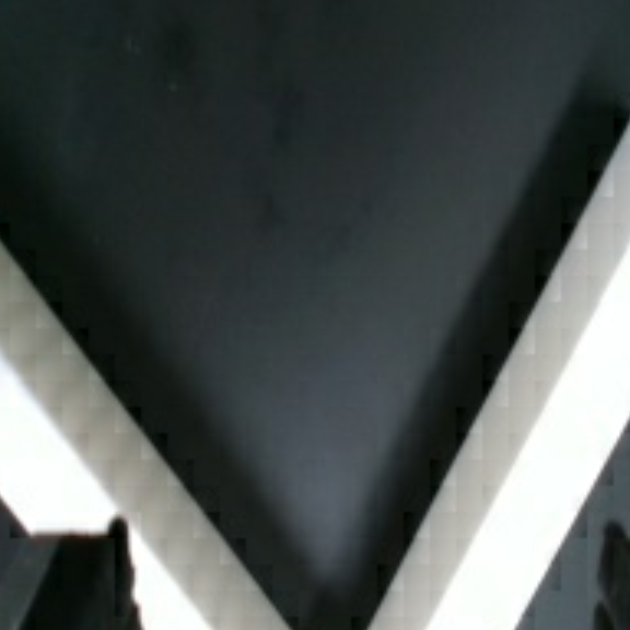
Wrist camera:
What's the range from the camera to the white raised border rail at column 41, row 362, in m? 0.156 m
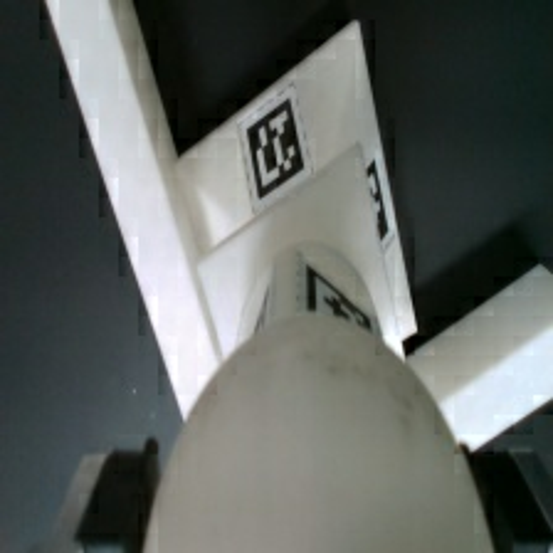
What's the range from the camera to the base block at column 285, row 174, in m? 0.169 m
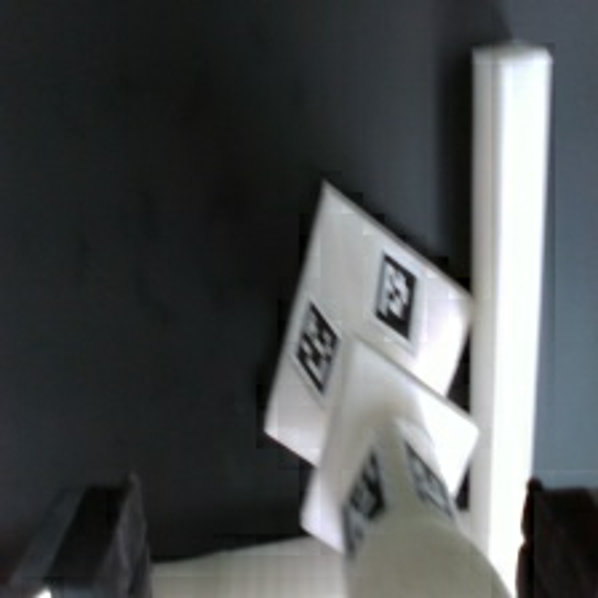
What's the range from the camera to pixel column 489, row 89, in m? 0.189 m
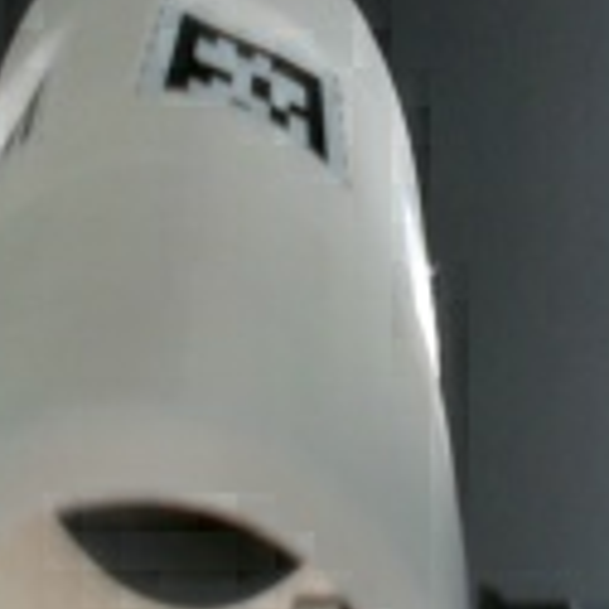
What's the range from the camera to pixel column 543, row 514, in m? 0.170 m
